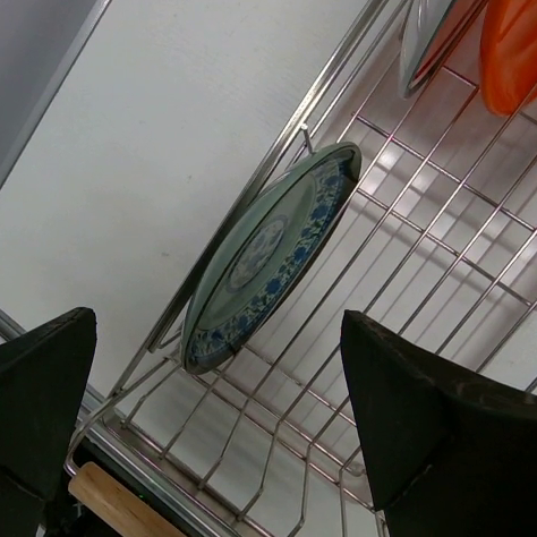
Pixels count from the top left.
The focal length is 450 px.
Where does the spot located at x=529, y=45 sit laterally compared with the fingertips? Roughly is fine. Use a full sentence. Seen from the wrist camera, the spot located at x=529, y=45 is offset from the fingertips by 15 cm to the right.
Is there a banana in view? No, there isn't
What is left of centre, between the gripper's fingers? A green plate with a blue pattern
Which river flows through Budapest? The Danube
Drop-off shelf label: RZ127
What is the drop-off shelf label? The drop-off shelf label is RZ127.
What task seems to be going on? Handling dishes in a rack
